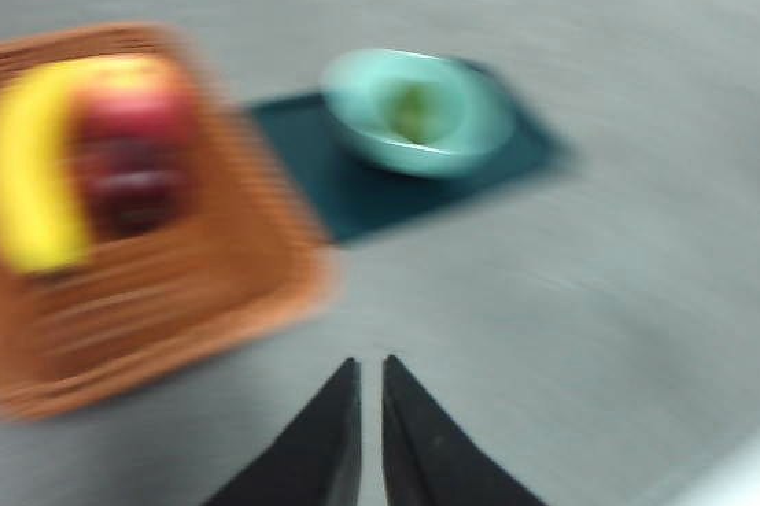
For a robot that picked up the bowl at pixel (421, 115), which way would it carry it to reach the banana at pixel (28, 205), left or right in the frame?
left

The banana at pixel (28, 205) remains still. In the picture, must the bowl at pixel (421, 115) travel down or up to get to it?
down

